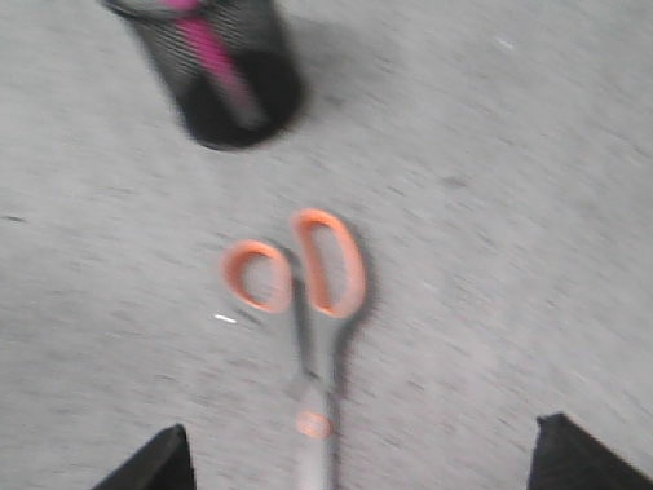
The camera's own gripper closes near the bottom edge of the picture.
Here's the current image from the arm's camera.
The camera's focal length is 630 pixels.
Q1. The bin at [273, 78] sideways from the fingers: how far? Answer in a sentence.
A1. That's 5.0 centimetres left.

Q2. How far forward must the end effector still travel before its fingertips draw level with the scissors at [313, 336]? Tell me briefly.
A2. Close to 18.9 centimetres.

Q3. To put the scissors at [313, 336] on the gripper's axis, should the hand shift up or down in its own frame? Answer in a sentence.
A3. For pointing at the scissors at [313, 336], the required vertical shift in the gripper's own frame is down.

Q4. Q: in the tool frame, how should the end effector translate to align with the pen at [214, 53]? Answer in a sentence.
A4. Move the gripper 7.6 centimetres left and 7.3 centimetres up.

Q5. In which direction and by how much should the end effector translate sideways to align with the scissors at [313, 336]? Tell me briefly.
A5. Close to 2.5 centimetres left.

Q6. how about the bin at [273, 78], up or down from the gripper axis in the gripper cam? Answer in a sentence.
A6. Go up to aim at the bin at [273, 78].

